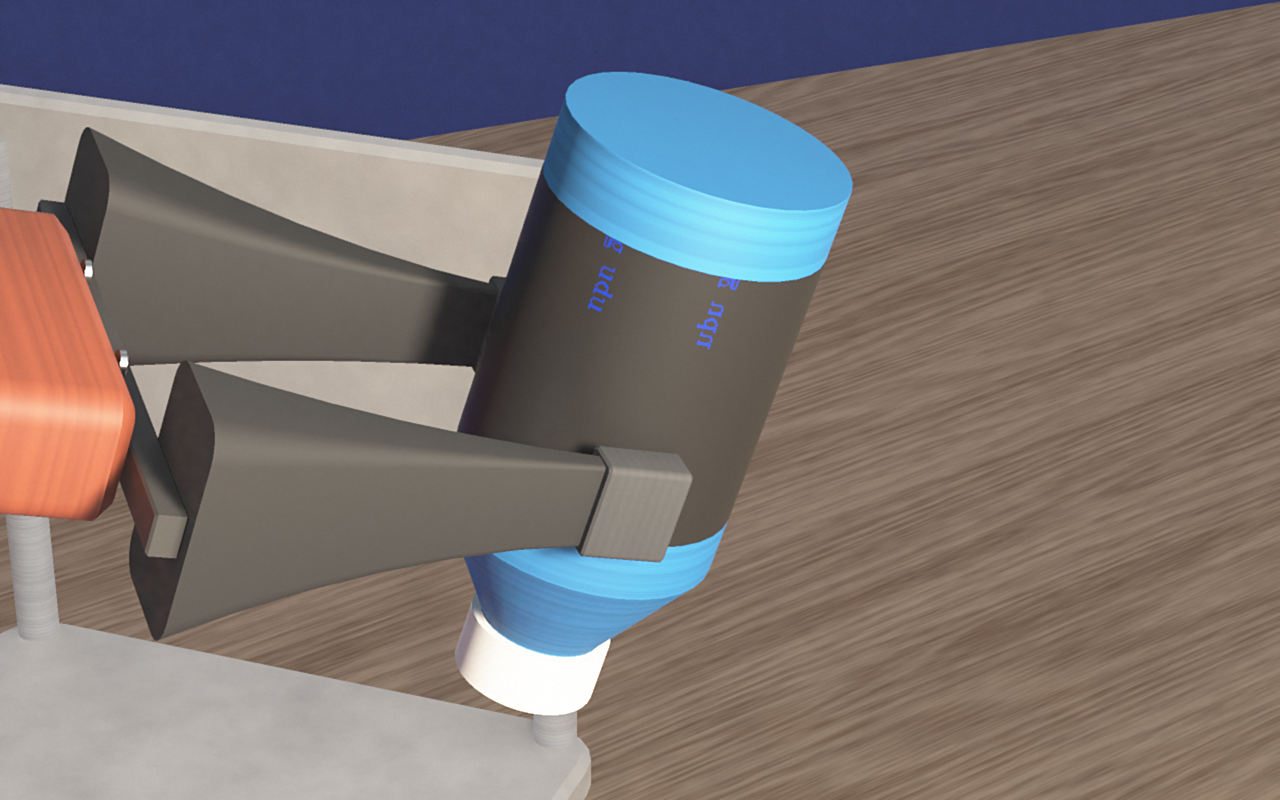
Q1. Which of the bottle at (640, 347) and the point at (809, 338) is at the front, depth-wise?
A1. the bottle at (640, 347)

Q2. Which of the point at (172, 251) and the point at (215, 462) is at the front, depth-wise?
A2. the point at (215, 462)

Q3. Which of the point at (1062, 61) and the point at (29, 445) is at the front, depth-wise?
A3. the point at (29, 445)

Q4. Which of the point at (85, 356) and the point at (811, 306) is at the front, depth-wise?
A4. the point at (85, 356)

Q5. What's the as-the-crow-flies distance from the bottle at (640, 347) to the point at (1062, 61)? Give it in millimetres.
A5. 3929 mm

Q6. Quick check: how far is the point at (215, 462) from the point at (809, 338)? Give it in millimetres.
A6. 3014 mm

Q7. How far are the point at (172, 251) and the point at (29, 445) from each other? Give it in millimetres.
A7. 80 mm

